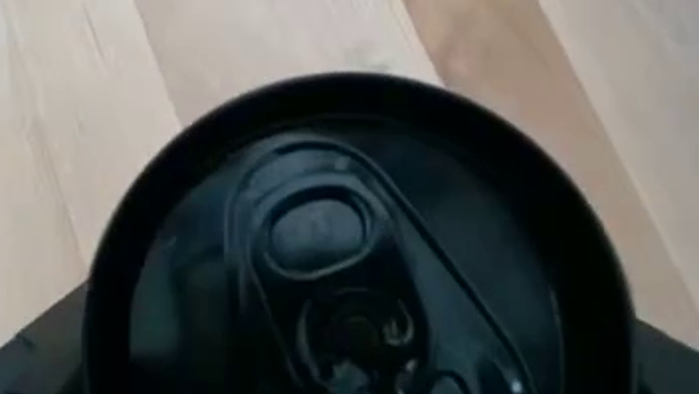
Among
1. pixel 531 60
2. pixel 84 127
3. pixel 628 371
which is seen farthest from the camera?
pixel 531 60

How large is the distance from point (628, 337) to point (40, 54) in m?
0.209

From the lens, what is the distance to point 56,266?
204 millimetres

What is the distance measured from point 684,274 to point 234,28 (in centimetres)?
17.3

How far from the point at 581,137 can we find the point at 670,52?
1.88 inches

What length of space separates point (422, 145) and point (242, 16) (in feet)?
0.514

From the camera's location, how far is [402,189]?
3.65 inches

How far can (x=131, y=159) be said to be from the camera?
0.214m

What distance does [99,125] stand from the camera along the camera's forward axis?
215 mm

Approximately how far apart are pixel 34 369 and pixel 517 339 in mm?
64

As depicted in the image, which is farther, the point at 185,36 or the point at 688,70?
the point at 688,70

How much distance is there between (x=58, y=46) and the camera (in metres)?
0.219

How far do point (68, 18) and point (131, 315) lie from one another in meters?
0.175

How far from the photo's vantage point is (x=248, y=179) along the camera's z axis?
9.0cm

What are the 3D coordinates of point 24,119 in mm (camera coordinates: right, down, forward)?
(-114, -27, 212)

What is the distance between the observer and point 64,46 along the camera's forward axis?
0.720ft

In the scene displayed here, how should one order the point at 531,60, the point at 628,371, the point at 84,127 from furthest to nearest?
the point at 531,60 → the point at 84,127 → the point at 628,371

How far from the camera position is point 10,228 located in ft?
0.670

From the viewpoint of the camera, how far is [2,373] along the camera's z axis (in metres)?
0.063

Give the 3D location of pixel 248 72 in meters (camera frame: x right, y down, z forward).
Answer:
(-0.037, -0.044, 0.226)

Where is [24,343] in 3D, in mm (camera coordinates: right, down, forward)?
(-37, 17, 70)

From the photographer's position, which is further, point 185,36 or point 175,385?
point 185,36
